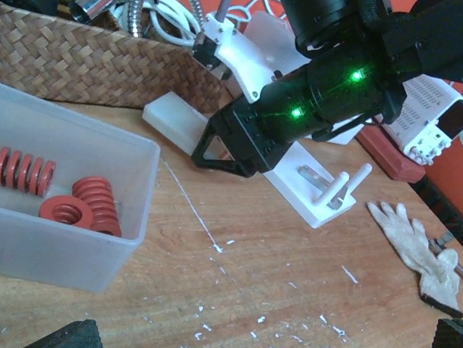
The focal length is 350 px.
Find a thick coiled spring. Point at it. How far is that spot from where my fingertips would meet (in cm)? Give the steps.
Where the fingertips would meet: pixel (266, 336), depth: about 9.5 cm
Thick coiled spring: pixel (3, 167), depth: about 24.6 cm
Ahead = object depth - fingertip depth = 24.6 - 9.5 = 15.1 cm
Right of the fingertips: about -18.8 cm
Down from the fingertips: about -6.7 cm
Distance = sqrt(ahead^2 + right^2 + down^2) = sqrt(15.1^2 + (-18.8)^2 + (-6.7)^2) = 25.0 cm
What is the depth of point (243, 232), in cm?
37.2
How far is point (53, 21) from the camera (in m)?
0.297
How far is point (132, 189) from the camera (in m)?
0.287
